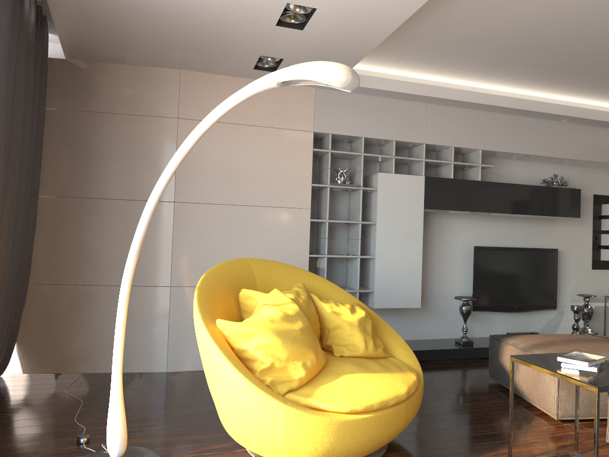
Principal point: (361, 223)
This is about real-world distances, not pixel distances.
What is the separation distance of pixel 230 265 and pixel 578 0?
2708 millimetres

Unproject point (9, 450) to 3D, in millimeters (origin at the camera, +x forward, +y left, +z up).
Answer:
(2680, 1808, -1164)

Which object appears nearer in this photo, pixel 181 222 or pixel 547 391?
pixel 547 391

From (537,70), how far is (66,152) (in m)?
4.02

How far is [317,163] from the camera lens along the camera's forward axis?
5117 mm

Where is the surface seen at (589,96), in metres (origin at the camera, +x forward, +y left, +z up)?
(5.36, -2.33, 1.30)

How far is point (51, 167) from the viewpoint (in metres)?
4.15

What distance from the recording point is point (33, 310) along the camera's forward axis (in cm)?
410

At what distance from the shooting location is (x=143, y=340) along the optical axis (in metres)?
4.25

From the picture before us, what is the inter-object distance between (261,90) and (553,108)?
13.7 ft

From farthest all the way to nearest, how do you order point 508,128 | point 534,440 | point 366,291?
point 508,128 > point 366,291 > point 534,440

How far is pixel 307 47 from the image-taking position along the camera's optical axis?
12.3 ft

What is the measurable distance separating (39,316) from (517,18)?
4220 mm

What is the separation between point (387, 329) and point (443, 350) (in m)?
1.71

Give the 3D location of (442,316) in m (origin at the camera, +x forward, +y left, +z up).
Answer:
(5.59, -0.86, -1.00)

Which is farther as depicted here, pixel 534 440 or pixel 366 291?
pixel 366 291

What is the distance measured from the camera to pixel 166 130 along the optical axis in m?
4.32

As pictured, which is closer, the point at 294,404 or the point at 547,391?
the point at 294,404

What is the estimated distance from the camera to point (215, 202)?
174 inches

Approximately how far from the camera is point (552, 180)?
19.0 ft

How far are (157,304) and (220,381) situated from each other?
2217 millimetres

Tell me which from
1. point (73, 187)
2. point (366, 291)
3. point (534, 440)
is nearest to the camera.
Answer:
point (534, 440)

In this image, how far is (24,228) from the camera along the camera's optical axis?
3.63 m
